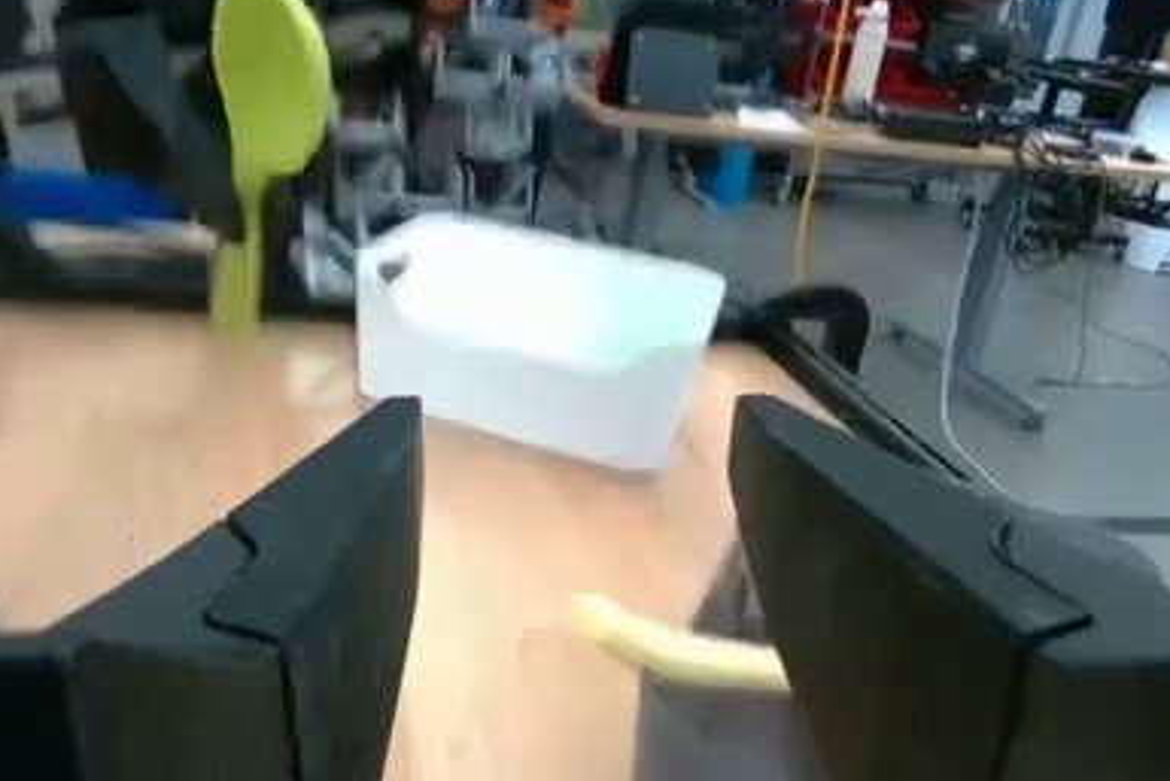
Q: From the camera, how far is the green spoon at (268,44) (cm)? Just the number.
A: 25.0
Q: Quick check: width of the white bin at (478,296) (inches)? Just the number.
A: 7.2
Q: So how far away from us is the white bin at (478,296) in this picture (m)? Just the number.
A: 0.638
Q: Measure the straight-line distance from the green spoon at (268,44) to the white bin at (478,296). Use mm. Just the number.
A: 399
